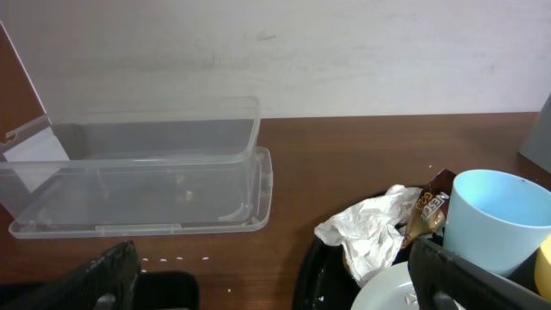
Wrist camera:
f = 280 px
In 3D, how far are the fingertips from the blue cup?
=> 21.0 cm.
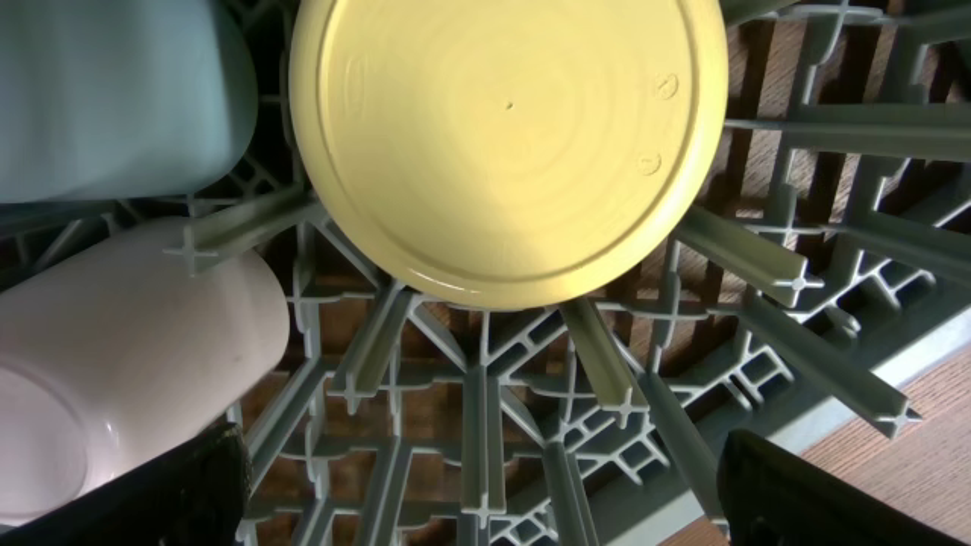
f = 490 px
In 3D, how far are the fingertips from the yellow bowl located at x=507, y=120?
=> 7.0 cm.
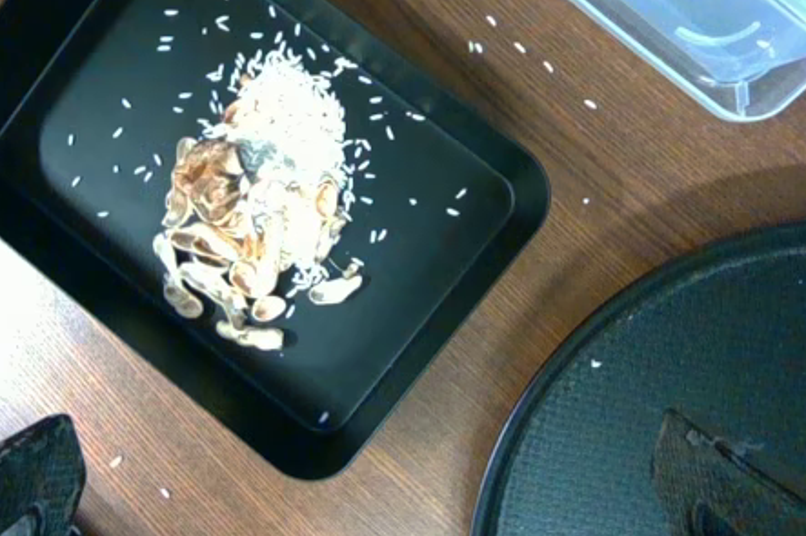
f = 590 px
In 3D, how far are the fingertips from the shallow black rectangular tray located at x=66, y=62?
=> 31.4 cm.
